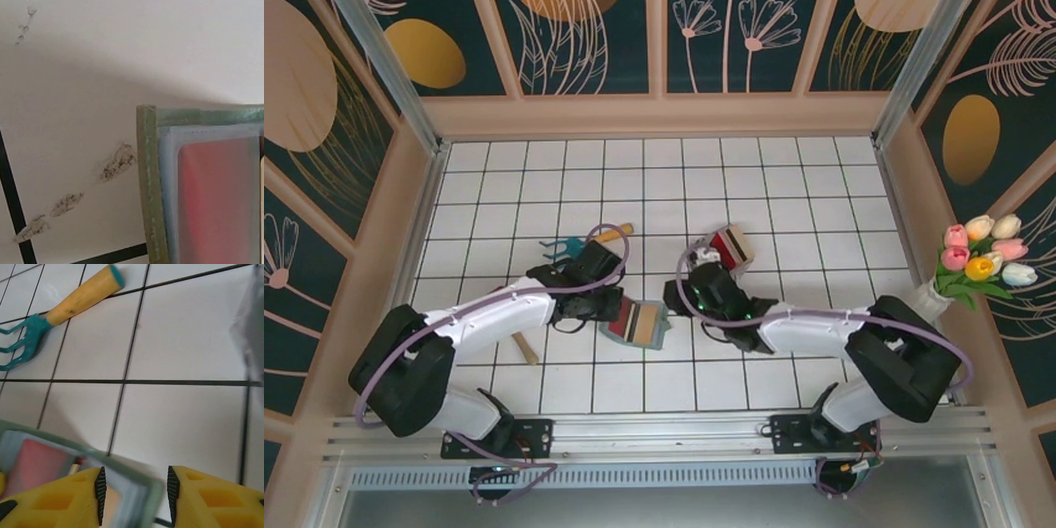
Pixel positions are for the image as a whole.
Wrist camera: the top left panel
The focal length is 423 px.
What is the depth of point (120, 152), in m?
0.14
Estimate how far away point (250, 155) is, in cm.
13.1
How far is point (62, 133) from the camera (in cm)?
13.3
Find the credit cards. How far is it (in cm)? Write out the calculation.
Position in the image: (217, 213)
Edges: (179, 223), (260, 223)
Size in the image = 260 − 179 = 81 px
True size ≈ 2.5 cm
Depth = focal length × true size / size in the image = 423 × 2.5 / 81 = 13.1 cm
